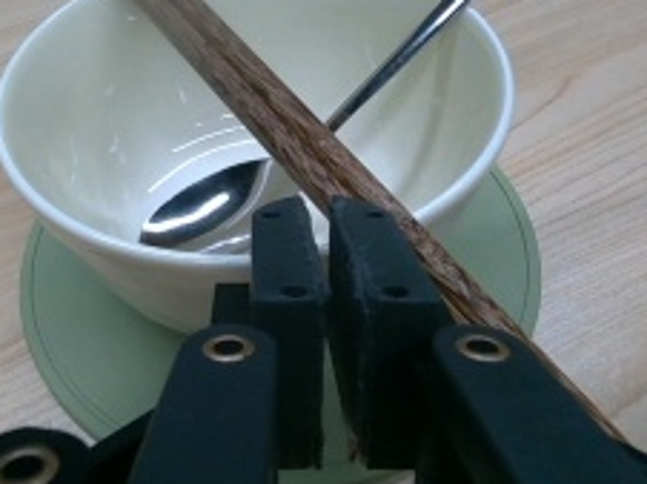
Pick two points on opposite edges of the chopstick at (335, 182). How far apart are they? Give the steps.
True size ≈ 1.0 cm
Opposite edges: (315, 203), (358, 161)
Apparent size = √((358 - 315)² + (203 - 161)²) = 60 px
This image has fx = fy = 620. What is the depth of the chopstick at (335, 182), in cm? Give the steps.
Depth = focal length · true size / apparent size = 620 · 1.0 / 60 = 10.3 cm
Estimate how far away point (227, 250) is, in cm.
17.0
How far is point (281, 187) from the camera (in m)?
0.18
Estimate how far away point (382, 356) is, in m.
0.07
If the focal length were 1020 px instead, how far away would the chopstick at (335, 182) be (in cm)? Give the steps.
Depth = focal length · true size / apparent size = 1020 · 1.0 / 60 = 17.0 cm
